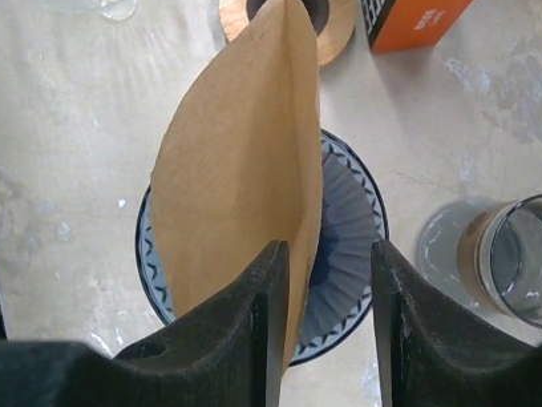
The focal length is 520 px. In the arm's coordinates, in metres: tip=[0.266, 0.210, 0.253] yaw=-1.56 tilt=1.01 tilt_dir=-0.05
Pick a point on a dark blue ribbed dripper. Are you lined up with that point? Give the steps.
Dark blue ribbed dripper: at (351, 229)
Where the gripper would land, going straight down: (317, 250)
Gap right in the image ≈ 0.013 m
Gap up in the image ≈ 0.008 m
Image right, in the arm's axes = (cos(yaw), sin(yaw)) = (cos(-1.56), sin(-1.56)) = (0.011, -1.000)
Image up, in the arm's axes = (-sin(yaw), cos(yaw)) = (1.000, 0.011)
Move = gap right × image right + gap up × image up = 0.013 × (0.011, -1.000) + 0.008 × (1.000, 0.011) = (0.008, -0.013) m
Goal = tip + move = (0.266, 0.210) + (0.008, -0.013) = (0.274, 0.197) m
Distance to move = √(0.008² + (-0.013)²) = 0.015 m
Lined up (within 0.02 m)? 0.015 < 0.02, so yes
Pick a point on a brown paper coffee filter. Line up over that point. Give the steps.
Brown paper coffee filter: at (239, 174)
Where the gripper would land, going straight down: (317, 250)
Gap right in the image ≈ -0.026 m
Gap up in the image ≈ 0.020 m
Image right, in the arm's axes = (cos(yaw), sin(yaw)) = (cos(-1.56), sin(-1.56)) = (0.011, -1.000)
Image up, in the arm's axes = (-sin(yaw), cos(yaw)) = (1.000, 0.011)
Move = gap right × image right + gap up × image up = -0.026 × (0.011, -1.000) + 0.020 × (1.000, 0.011) = (0.020, 0.026) m
Goal = tip + move = (0.266, 0.210) + (0.020, 0.026) = (0.286, 0.236) m
Distance to move = √(0.020² + 0.026²) = 0.033 m
Lined up before moving (within 0.02 m)? 0.033 ≥ 0.02, so no
